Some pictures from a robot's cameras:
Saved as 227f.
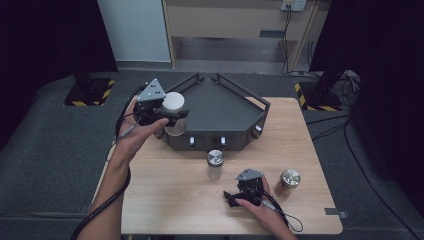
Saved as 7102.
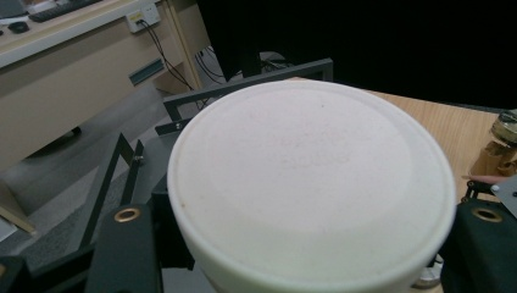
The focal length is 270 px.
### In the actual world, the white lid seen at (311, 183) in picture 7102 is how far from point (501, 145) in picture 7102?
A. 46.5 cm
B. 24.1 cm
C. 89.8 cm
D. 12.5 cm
A

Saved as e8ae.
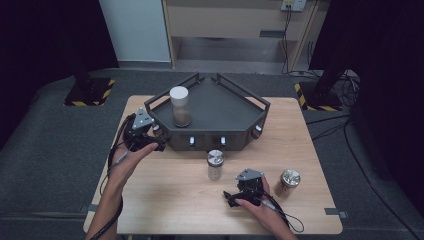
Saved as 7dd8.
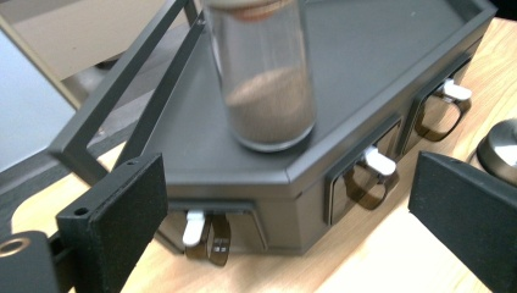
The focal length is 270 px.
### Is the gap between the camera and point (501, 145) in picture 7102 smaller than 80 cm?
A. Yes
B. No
A

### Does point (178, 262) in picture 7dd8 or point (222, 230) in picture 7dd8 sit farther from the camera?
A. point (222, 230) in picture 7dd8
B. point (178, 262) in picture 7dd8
B

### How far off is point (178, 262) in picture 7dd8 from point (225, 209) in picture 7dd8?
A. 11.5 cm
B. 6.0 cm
A

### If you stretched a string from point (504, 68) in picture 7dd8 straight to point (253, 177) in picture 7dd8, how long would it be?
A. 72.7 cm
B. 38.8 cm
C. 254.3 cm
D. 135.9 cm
B

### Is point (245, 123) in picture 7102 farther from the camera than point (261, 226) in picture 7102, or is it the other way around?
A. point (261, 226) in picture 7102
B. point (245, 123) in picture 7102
B

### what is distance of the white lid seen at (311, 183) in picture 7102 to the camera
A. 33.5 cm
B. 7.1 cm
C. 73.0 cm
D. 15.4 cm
B

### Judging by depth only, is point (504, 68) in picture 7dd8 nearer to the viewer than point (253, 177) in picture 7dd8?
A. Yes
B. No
B

